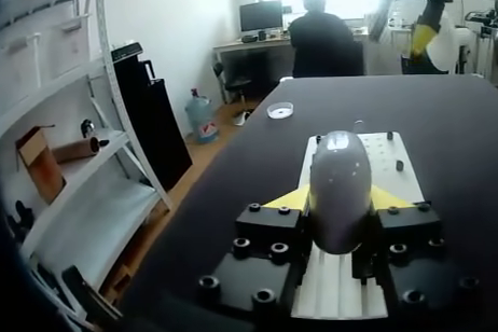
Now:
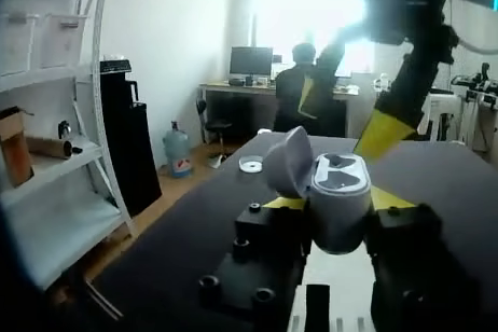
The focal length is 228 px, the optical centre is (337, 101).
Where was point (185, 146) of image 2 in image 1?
[208, 110]
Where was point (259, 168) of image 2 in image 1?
[287, 113]
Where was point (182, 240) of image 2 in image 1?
[224, 194]
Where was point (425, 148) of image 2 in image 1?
[443, 82]
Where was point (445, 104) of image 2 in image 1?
[462, 38]
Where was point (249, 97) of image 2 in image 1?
[264, 51]
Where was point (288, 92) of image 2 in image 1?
[303, 40]
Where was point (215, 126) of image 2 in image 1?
[234, 85]
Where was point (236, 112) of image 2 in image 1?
[254, 66]
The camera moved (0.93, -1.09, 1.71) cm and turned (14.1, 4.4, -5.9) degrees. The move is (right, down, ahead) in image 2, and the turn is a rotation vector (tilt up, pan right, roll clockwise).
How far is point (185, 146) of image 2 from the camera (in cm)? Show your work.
Same point in image 1: (208, 110)
Lens distortion: too large to triangulate
Depth by eye ≈ 155.5 cm
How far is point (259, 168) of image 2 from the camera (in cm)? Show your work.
Same point in image 1: (287, 113)
Lens distortion: too large to triangulate
Depth by eye ≈ 45.8 cm
